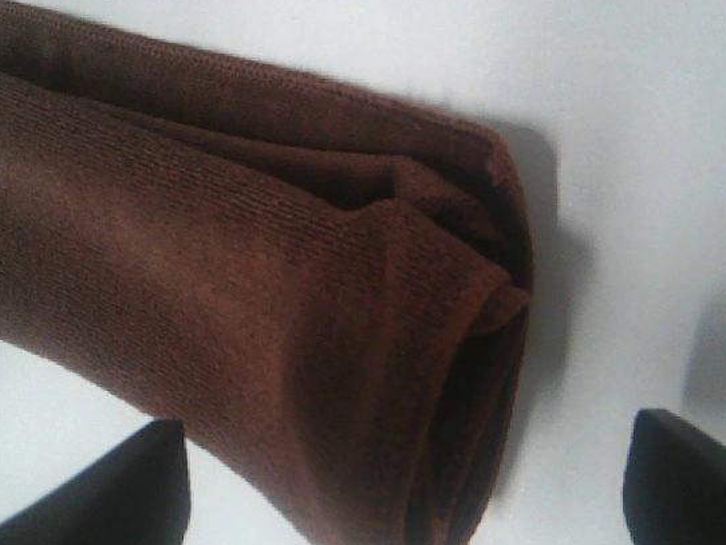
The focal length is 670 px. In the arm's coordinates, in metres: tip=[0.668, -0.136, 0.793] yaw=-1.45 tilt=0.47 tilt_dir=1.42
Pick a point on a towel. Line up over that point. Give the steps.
Towel: at (243, 288)
Going straight down, the gripper lands at: (458, 405)
Gap right in the picture ≈ -0.051 m
Gap up in the picture ≈ 0.022 m
Picture right, in the arm's axes = (cos(yaw), sin(yaw)) = (cos(-1.45), sin(-1.45)) = (0.121, -0.993)
Picture up, in the arm's axes = (-sin(yaw), cos(yaw)) = (0.993, 0.121)
Move = gap right × picture right + gap up × picture up = -0.051 × (0.121, -0.993) + 0.022 × (0.993, 0.121) = (0.016, 0.053) m
Target = tip + move = (0.668, -0.136) + (0.016, 0.053) = (0.684, -0.083) m
Distance to move = √(0.016² + 0.053²) = 0.055 m
Lined up before the move (within 0.02 m)? 0.055 ≥ 0.02, so no
